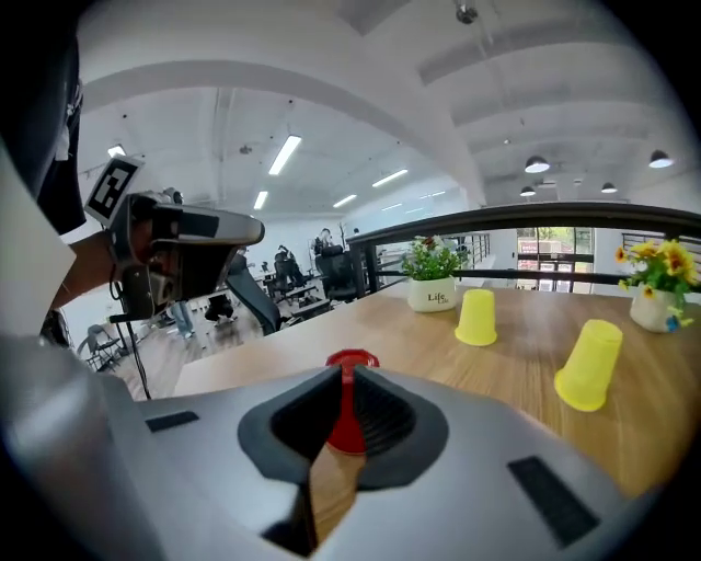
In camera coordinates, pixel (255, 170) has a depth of 11.0 feet.
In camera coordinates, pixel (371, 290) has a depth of 3.4 feet.
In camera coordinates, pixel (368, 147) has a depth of 11.1 feet.
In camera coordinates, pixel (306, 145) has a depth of 9.6 feet.
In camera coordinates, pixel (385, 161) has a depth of 13.4 feet.
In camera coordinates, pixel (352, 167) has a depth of 13.8 feet.
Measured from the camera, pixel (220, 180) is 10.3 feet away.
